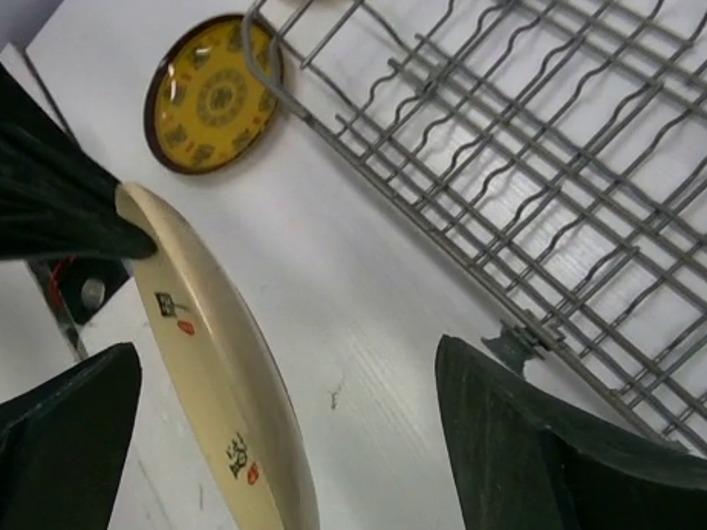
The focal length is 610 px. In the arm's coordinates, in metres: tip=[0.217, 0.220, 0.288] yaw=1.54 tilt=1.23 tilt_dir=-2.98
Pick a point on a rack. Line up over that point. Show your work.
Rack: at (548, 75)
Going straight down, the gripper lands at: (502, 415)
Gap right in the picture ≈ 0.056 m
Gap up in the picture ≈ 0.212 m
Picture right, in the arm's axes = (cos(yaw), sin(yaw)) = (cos(1.54), sin(1.54)) = (0.031, 1.000)
Picture up, in the arm's axes = (-sin(yaw), cos(yaw)) = (-1.000, 0.031)
Move = gap right · picture right + gap up · picture up = 0.056 · (0.031, 1.000) + 0.212 · (-1.000, 0.031) = (-0.210, 0.063) m
Target = tip + move = (0.217, 0.220) + (-0.210, 0.063) = (0.007, 0.283) m
Distance to move = √((-0.210)² + 0.063²) = 0.219 m
Lined up before the move (within 0.02 m)? 0.219 ≥ 0.02, so no
